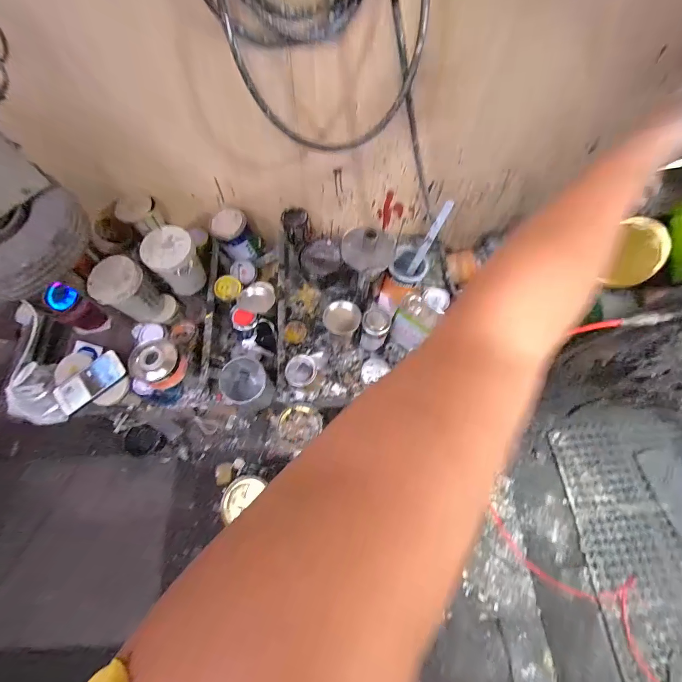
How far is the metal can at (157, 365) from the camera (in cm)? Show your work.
Edge pixels: (127, 365), (187, 365)
Actual size ≈ 13.8 cm
Size in the image = 187 - 127 = 60 px
Focal length ≈ 330 px
Distance = focal length · actual size / size in the image = 330 · 13.8 / 60 = 75.9 cm
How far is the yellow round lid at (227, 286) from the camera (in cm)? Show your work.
Edge pixels: (213, 288), (242, 288)
Actual size ≈ 7.6 cm
Size in the image = 242 - 213 = 29 px
Distance = focal length · actual size / size in the image = 330 · 7.6 / 29 = 86.5 cm
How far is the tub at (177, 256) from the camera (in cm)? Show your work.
Edge pixels: (149, 232), (204, 287)
Actual size ≈ 18.4 cm
Size in the image = √((204 - 149)² + (287 - 232)²) = 78 px
Distance = focal length · actual size / size in the image = 330 · 18.4 / 78 = 77.8 cm
